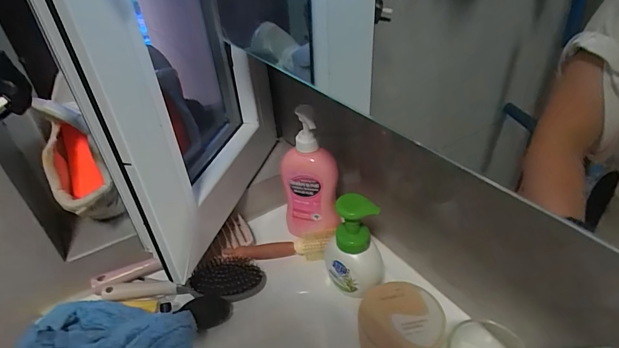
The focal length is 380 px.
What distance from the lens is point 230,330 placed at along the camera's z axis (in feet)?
1.804

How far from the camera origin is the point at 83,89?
0.349m

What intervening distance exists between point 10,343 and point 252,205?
0.413 meters

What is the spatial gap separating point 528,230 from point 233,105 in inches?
21.34

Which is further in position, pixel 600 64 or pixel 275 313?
pixel 275 313

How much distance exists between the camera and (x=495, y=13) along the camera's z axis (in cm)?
87.5

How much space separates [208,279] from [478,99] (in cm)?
84.5

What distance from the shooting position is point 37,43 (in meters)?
0.548

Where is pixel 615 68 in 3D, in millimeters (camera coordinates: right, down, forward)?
(353, -122, 442)

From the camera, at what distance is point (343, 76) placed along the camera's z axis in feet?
1.945

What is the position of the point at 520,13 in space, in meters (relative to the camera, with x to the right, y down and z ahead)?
(0.506, -0.385, 0.917)

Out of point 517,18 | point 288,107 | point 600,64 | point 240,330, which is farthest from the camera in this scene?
point 517,18

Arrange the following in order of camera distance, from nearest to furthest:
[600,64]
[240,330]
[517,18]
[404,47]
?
[600,64], [240,330], [404,47], [517,18]

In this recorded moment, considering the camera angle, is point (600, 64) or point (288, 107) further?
point (288, 107)

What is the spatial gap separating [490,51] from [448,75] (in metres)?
0.122

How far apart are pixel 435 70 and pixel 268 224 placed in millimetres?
539

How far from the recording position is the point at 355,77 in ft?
1.976

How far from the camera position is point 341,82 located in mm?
604

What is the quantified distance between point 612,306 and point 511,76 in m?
0.797

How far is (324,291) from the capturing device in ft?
1.938

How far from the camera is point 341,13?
1.573 feet

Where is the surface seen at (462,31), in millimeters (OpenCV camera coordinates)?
(344, -321, 861)

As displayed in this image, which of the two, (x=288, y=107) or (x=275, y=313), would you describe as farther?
(x=288, y=107)
